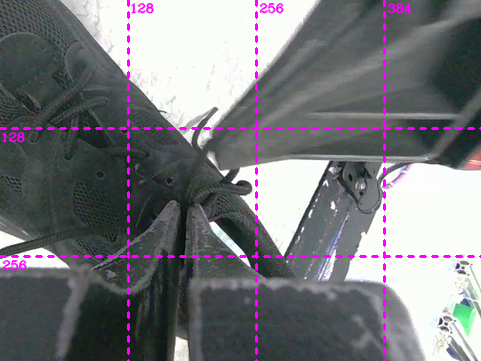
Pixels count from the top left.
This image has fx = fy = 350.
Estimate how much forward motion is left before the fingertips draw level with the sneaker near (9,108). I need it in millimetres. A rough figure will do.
23
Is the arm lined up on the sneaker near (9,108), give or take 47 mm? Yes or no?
No
